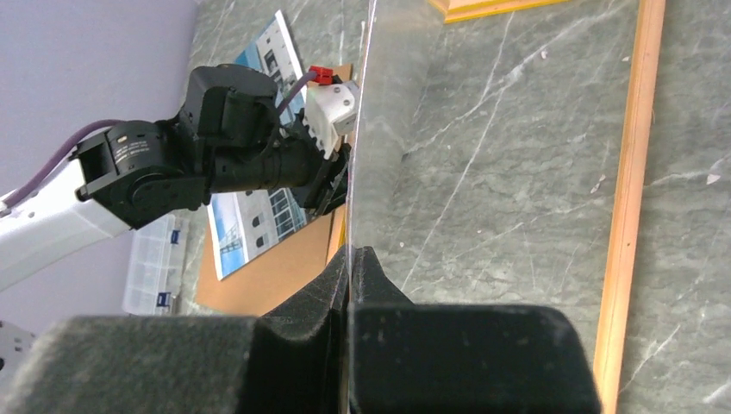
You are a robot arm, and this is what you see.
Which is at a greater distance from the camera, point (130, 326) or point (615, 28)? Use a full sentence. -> Of the pair point (130, 326) and point (615, 28), the one farther out is point (615, 28).
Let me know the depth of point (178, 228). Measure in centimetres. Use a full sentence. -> From the viewpoint of this photo, point (178, 228) is 72.5 centimetres away.
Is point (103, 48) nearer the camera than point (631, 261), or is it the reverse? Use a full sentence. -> Measured from the camera, the closer of point (103, 48) and point (631, 261) is point (631, 261).
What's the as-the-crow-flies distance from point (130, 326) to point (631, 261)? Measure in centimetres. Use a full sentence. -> Measured in 3D, the distance from point (130, 326) to point (631, 261) is 37.7 centimetres.
